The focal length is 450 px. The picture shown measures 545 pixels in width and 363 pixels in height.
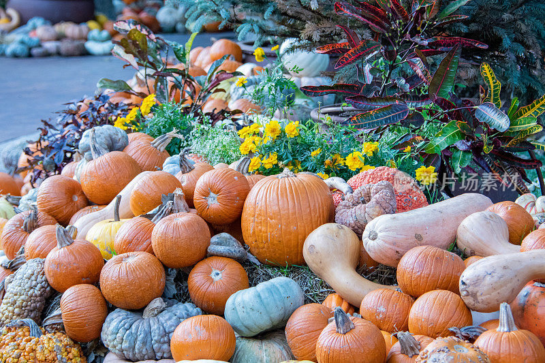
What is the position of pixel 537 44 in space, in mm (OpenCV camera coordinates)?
(2190, -1133, 3734)

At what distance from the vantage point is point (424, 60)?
280cm

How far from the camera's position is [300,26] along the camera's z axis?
14.8ft

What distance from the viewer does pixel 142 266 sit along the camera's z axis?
1.99 metres

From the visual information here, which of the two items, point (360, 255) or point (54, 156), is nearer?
point (360, 255)

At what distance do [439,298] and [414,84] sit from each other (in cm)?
179

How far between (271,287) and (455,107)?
1616 millimetres

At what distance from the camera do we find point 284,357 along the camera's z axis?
1.83 metres

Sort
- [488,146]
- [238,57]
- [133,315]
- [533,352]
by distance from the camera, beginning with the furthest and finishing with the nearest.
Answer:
1. [238,57]
2. [488,146]
3. [133,315]
4. [533,352]

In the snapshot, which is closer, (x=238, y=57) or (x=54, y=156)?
(x=54, y=156)

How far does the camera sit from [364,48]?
10.2ft

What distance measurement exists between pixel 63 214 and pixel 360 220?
1.90 metres

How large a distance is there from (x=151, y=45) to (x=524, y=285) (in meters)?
3.91

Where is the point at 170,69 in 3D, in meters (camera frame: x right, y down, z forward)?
(-0.97, -1.08, 4.32)

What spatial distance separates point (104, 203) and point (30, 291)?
0.87 metres

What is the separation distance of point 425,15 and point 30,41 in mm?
12676

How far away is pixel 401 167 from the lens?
3.05 meters

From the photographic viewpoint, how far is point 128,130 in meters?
4.10

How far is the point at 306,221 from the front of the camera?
2.26 m

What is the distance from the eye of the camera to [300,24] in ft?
15.0

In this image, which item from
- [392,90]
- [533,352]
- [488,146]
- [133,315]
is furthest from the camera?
[392,90]

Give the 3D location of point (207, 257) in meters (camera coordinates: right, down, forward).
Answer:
(-0.31, 0.37, 2.18)
